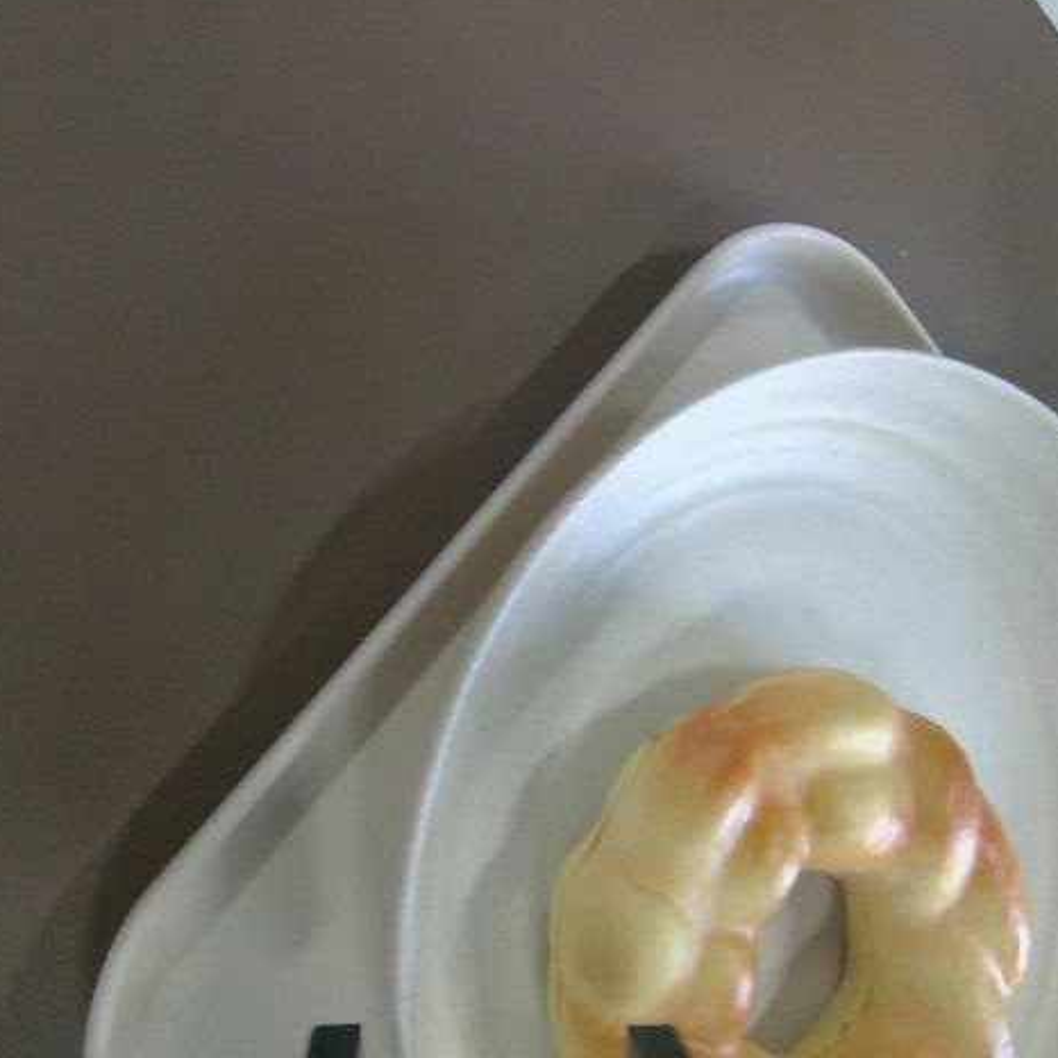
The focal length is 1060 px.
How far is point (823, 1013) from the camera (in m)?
0.223
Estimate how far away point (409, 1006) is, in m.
0.180
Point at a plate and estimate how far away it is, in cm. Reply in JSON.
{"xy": [882, 514], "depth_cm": 23.8}
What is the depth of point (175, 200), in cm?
17.6
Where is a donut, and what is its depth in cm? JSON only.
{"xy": [807, 773], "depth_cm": 16.3}
